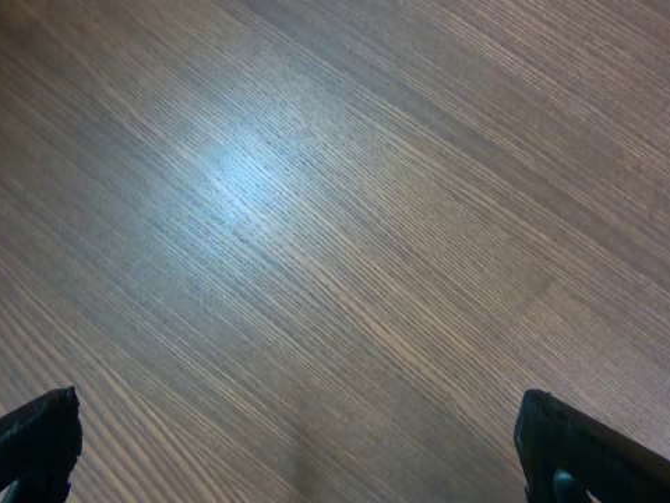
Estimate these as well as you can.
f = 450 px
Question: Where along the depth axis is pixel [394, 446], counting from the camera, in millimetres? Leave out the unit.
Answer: 270

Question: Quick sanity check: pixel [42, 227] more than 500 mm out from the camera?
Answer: no

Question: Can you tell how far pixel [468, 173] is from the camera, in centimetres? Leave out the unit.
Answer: 28.9

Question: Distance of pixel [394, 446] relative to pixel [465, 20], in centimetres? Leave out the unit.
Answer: 27.3

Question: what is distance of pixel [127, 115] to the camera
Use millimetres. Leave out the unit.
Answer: 289

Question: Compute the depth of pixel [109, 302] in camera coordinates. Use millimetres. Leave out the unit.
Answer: 275

